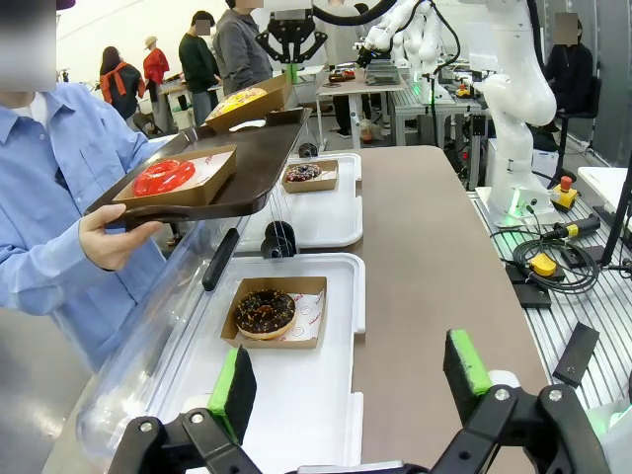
Where along the depth axis is the spot at column 484, row 303, counting from the camera, in meters? Digits only.
Answer:
0.51
Where along the depth axis is the spot at column 101, row 41, counting from the camera, in meters? Digits only.
Answer:
4.17
Where along the depth axis is the spot at column 305, row 243, counting from the camera, in meters? Digits only.
Answer:
0.66
Where along the depth axis is the spot at column 300, row 283, counting from the camera, in meters? Digits only.
Answer:
0.57
Where along the depth axis is the spot at column 87, row 24, counting from the camera, in meters? Digits only.
Answer:
4.01
Where along the depth axis is the spot at column 440, row 84, counting from the camera, in meters? Digits only.
Answer:
2.49
What's the 3D distance the spot at column 484, row 303 to the spot at column 101, row 41, in meters? Digits only.
Answer:
5.99
